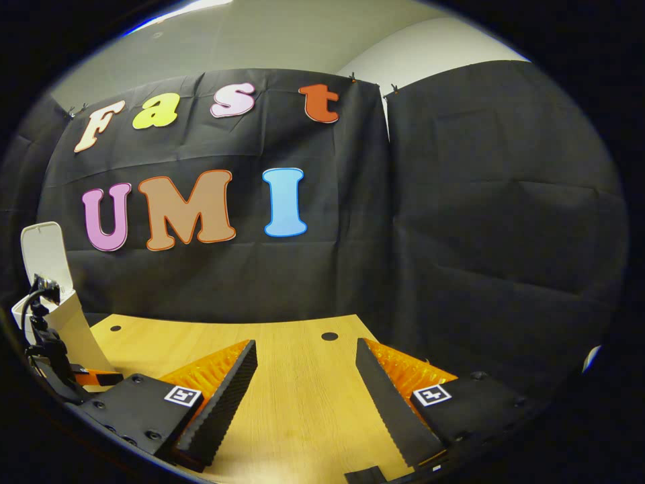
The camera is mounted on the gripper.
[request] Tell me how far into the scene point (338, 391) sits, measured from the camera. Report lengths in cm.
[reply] Somewhere near 36.7 centimeters.
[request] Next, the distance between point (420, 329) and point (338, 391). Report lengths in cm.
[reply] approx 53.6 centimeters
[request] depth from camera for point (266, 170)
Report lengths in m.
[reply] It's 0.761 meters away.
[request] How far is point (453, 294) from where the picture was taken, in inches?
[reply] Maybe 25.6 inches.
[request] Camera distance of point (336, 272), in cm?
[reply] Estimated at 85.1 centimeters.
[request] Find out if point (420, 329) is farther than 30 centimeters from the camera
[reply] Yep
